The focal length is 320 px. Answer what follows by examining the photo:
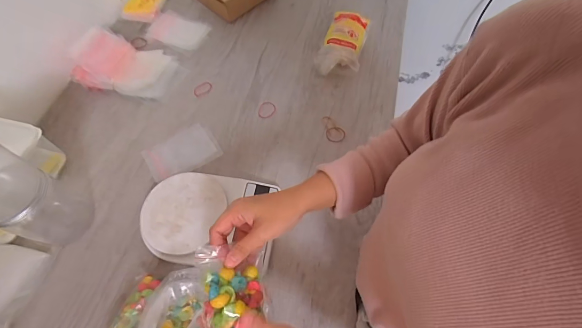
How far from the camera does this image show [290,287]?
1.588 ft

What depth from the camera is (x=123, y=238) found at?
20.89 inches

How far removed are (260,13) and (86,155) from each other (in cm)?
48.0

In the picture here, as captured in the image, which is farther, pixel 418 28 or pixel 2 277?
pixel 418 28

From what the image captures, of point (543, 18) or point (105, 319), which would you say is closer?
point (543, 18)

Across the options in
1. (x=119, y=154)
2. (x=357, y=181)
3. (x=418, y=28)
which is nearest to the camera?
(x=357, y=181)

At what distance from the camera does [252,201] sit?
35.1 cm

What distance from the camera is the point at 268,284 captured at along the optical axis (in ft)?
1.588

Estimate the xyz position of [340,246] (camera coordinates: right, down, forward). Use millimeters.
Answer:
(80, 132, 512)

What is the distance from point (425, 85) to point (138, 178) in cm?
103.3

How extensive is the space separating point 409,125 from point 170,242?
0.381 meters

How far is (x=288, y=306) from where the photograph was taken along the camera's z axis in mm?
468

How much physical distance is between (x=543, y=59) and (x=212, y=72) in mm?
609

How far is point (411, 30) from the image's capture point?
1.002 m

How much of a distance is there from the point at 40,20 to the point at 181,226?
1.480ft

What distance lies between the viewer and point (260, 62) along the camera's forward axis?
683 mm

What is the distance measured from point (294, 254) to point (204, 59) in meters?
0.471

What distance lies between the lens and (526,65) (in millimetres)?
206

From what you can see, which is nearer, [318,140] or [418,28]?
[318,140]

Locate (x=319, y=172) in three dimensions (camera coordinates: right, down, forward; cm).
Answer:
(3.4, 1.1, 38.7)

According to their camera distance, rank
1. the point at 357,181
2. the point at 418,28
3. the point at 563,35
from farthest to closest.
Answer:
the point at 418,28, the point at 357,181, the point at 563,35

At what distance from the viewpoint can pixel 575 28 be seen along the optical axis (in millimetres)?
187

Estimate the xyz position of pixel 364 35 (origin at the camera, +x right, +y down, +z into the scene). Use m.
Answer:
(0.160, -0.278, 0.683)
